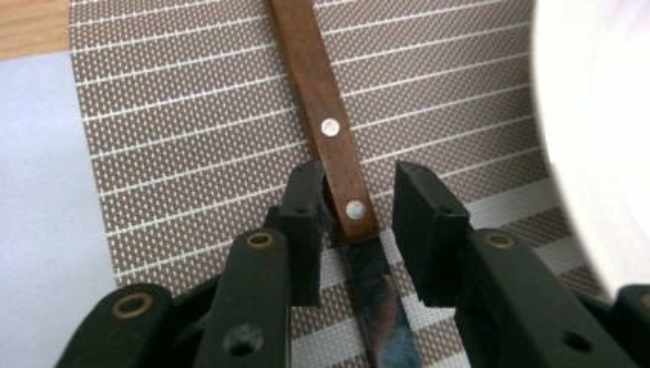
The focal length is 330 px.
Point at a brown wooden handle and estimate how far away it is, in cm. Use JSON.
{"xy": [301, 45], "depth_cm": 10.2}
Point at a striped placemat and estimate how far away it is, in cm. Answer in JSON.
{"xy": [196, 143], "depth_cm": 11.2}
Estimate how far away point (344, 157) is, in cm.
9.5
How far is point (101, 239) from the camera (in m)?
0.102
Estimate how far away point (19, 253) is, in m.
0.099
